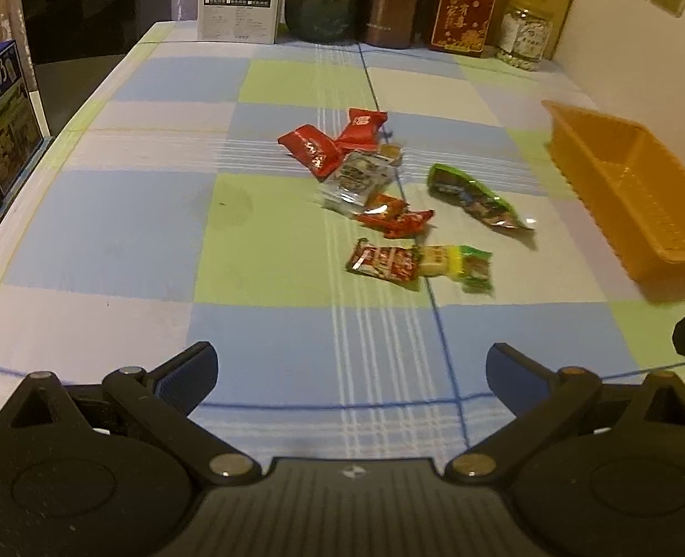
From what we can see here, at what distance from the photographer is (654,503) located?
0.140 ft

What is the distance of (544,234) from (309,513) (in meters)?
0.382

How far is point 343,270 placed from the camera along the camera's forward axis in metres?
0.315

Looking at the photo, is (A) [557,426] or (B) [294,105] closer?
(A) [557,426]

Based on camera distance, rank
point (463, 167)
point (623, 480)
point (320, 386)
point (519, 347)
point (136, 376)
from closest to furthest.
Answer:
point (623, 480)
point (136, 376)
point (320, 386)
point (519, 347)
point (463, 167)

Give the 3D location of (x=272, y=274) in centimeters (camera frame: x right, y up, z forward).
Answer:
(-5.1, 0.3, 30.4)

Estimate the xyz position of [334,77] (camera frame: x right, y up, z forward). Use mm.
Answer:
(-12, 280, 535)

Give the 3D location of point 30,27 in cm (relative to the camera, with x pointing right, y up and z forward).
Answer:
(-72.4, 54.9, 61.2)

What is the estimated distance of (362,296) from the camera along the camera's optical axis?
0.302 meters

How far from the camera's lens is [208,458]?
0.064 m

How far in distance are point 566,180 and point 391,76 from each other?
11.61 inches

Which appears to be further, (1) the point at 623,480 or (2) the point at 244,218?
(2) the point at 244,218

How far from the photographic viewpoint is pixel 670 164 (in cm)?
41.8

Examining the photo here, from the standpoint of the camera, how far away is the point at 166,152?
1.246ft

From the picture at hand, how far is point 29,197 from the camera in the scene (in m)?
0.316

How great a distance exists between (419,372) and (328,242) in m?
0.128

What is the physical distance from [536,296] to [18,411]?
0.341m

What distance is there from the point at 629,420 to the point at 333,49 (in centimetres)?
67.5

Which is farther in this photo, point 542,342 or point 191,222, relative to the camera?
point 191,222

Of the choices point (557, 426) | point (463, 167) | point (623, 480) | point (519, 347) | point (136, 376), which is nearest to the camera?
point (623, 480)

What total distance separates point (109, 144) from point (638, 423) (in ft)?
1.546

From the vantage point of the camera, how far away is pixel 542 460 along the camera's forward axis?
59 mm

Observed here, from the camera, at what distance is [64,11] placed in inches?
24.04
